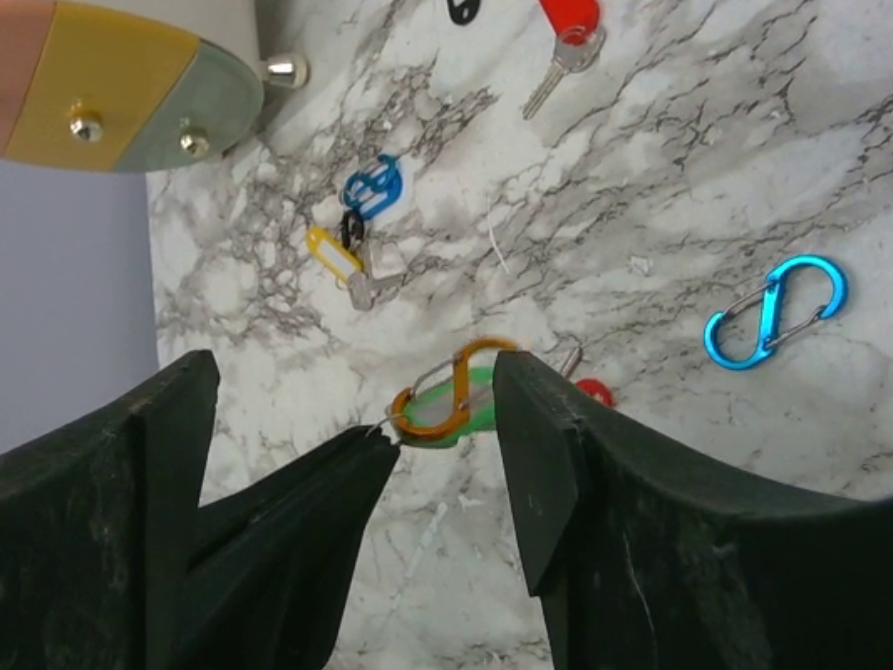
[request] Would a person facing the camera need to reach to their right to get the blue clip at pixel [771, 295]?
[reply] No
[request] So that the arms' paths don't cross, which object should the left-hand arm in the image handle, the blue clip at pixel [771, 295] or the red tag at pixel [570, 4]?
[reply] The red tag
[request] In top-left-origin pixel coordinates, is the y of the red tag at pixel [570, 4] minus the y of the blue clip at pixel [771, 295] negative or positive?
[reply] Negative
